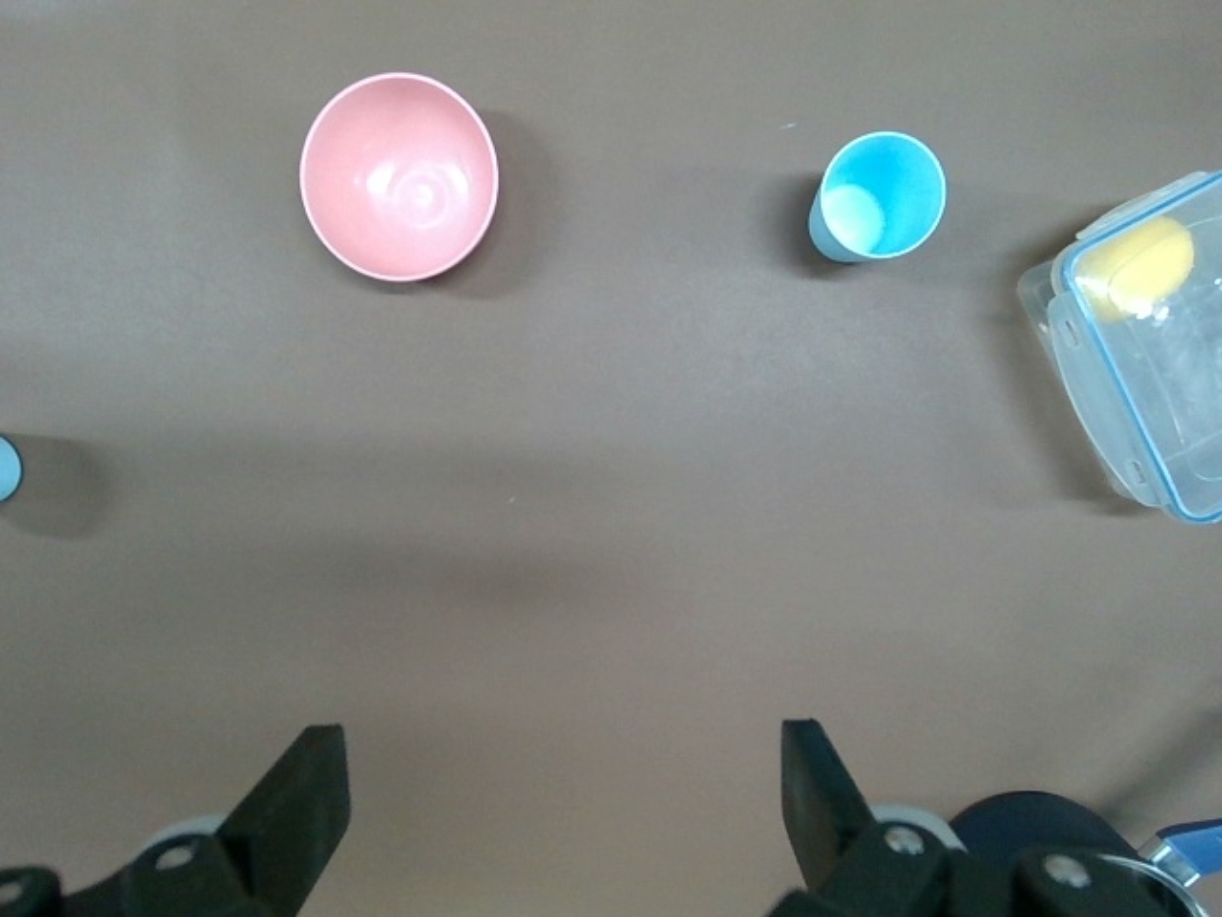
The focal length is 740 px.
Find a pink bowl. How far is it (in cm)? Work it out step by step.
Position in the image: (401, 180)
Edge pixels: (399, 73), (399, 279)
Size in the image = 279 - 73 = 206 px
True size ≈ 13.5 cm
Distance = focal length · true size / size in the image = 740 · 13.5 / 206 = 48.5 cm
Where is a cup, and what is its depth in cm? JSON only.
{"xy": [881, 201], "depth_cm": 53.0}
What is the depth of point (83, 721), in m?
0.606
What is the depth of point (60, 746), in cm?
60.9
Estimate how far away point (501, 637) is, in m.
0.583
